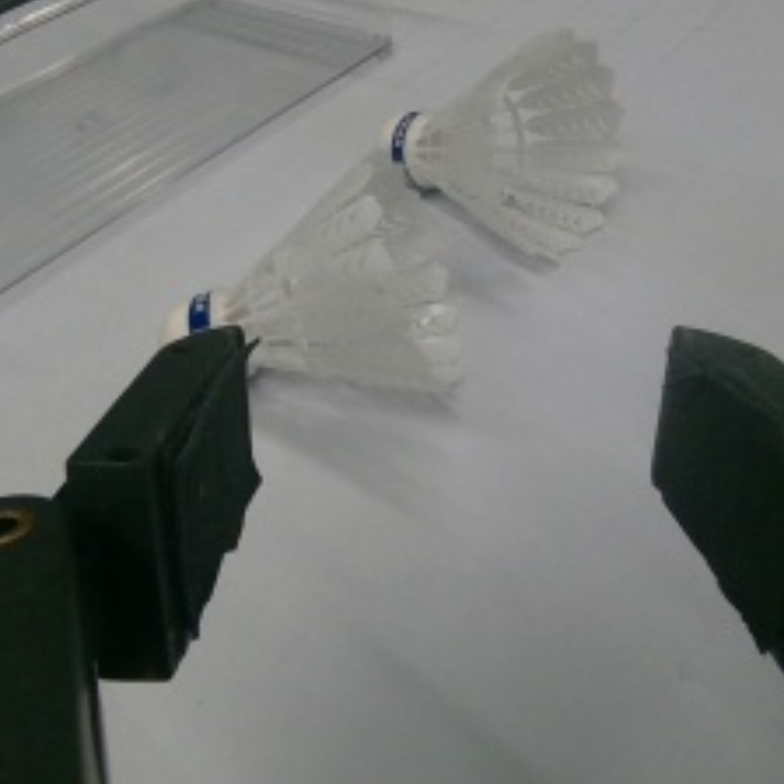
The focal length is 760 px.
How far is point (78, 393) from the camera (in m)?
0.220
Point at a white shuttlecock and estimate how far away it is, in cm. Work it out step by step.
Location: (516, 152)
Edges: (482, 81), (577, 248)
Size in the image = sqrt((577 - 482)^2 + (248 - 81)^2) = 192 px
Real size: about 5.9 cm
Depth = focal length * real size / size in the image = 760 * 5.9 / 192 = 23.4 cm
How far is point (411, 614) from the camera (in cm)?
15.9
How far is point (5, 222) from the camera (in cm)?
29.2
